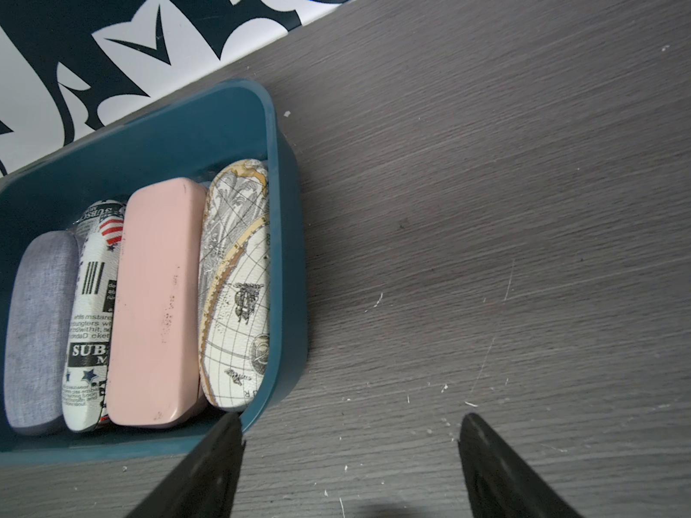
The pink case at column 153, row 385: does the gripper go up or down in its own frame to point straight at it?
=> Down
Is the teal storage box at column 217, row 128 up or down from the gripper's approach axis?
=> Up
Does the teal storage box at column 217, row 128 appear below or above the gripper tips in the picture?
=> Above
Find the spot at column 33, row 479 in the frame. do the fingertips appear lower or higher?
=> Higher
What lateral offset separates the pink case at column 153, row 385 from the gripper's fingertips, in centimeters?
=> 13.3 centimeters left
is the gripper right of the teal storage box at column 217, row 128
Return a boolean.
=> True
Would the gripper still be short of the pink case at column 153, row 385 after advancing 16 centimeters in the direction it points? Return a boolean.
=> False
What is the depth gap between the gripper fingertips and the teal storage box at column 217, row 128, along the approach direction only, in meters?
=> 0.221 meters
